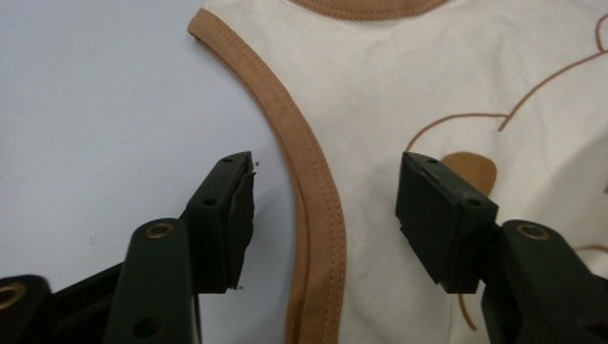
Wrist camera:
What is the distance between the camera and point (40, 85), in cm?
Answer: Around 13.9 centimeters
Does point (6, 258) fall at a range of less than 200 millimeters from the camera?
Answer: Yes
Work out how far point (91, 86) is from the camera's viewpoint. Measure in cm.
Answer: Around 13.8 centimeters
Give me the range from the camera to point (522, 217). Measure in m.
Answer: Around 0.091 meters
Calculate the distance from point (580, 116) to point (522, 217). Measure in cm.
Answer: Around 4.2 centimeters
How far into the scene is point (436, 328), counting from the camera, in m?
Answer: Around 0.082 meters
